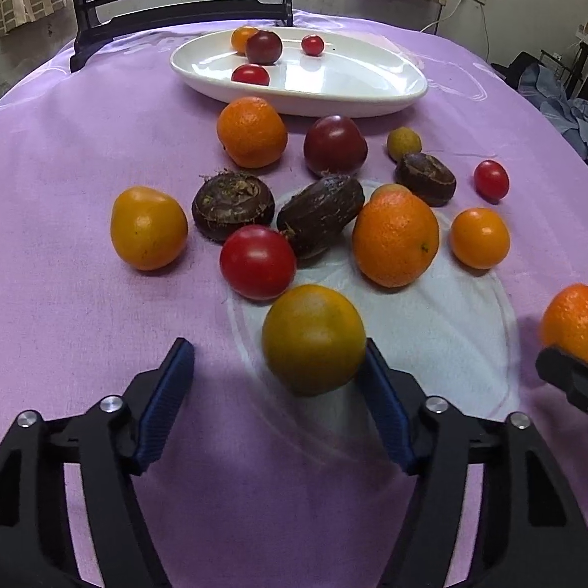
**Suppose the red tomato near [257, 260] is pushed on its right side, camera view. Does it slide toward the big orange near [395, 233]?**
no

**From the viewpoint of someone looking back toward the camera, is the big orange near [395, 233] right of the red tomato near [257, 260]?**
no

